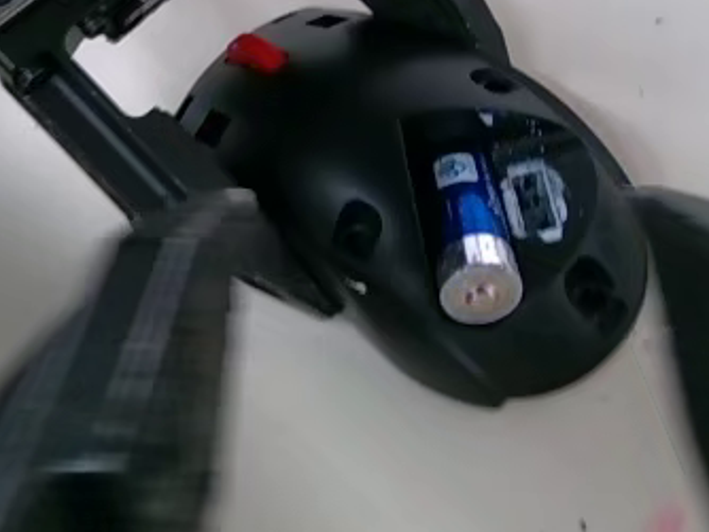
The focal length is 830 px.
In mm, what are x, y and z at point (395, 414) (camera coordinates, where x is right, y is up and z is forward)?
(8, -27, 159)

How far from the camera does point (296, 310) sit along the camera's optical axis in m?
0.172

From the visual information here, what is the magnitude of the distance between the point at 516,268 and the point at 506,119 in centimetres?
3.0

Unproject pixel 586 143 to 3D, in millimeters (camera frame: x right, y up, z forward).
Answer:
(45, 24, 158)

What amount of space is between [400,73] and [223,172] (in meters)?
0.040

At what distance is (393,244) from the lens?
150 millimetres

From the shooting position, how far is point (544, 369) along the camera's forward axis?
0.498ft

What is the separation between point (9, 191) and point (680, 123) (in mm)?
158

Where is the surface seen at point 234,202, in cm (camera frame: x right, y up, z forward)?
(-1.5, 0.8, 10.0)

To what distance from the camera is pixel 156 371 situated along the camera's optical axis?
2.61 inches

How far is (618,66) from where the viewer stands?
18.3 cm

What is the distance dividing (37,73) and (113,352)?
9.3 centimetres

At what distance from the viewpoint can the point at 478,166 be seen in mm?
153

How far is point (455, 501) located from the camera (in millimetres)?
149

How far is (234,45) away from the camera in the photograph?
178mm

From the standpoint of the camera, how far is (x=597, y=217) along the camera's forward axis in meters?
0.153

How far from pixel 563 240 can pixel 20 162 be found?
0.136m

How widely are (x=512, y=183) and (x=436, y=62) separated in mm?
30
